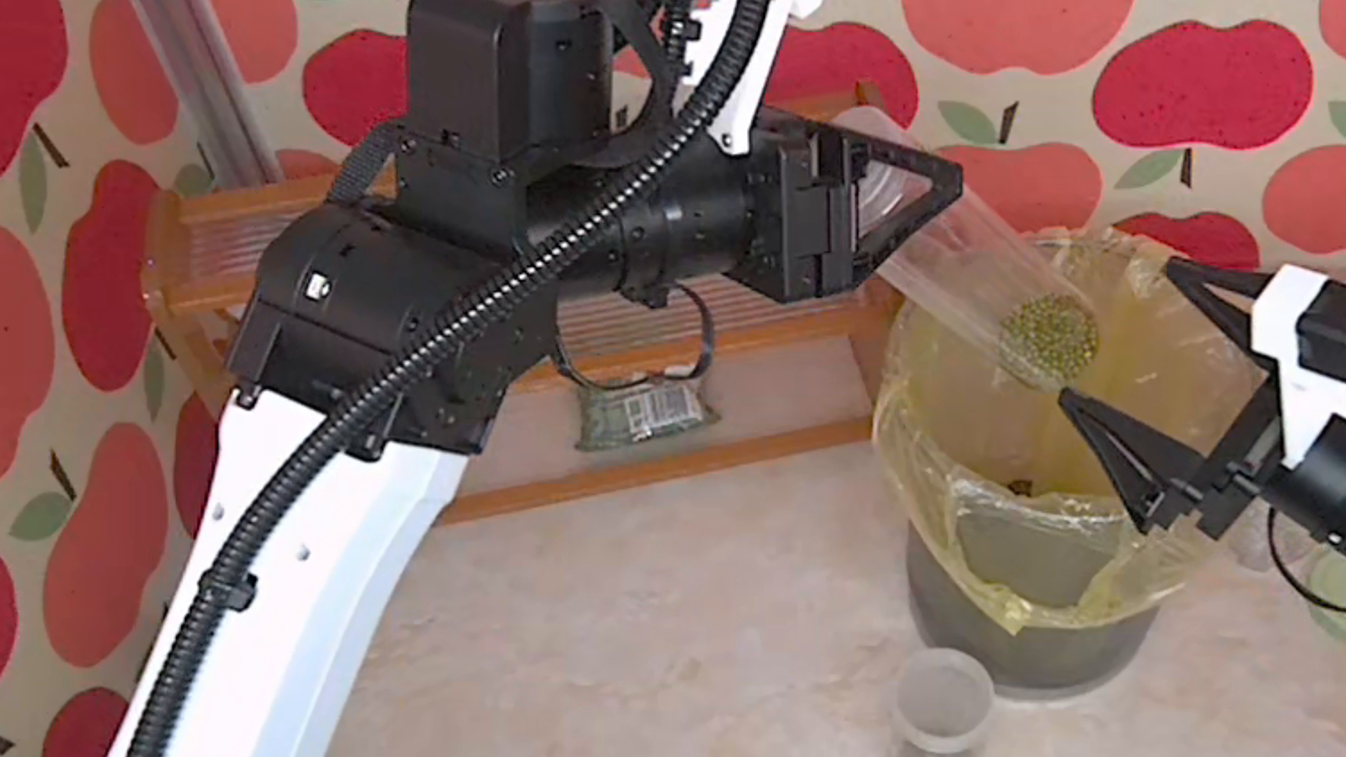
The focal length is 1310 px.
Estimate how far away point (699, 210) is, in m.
0.50
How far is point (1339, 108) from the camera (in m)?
1.14
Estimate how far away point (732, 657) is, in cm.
97.3
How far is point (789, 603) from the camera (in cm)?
101.4
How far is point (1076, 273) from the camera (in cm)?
88.8
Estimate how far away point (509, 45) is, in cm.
41.4
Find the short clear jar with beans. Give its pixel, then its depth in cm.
(941, 734), 82.2 cm
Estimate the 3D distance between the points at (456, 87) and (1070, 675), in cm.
67.4
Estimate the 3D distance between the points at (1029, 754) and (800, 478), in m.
0.29
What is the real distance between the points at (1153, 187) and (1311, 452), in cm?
64.6
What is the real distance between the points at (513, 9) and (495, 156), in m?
0.05
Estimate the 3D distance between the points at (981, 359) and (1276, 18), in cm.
41.5
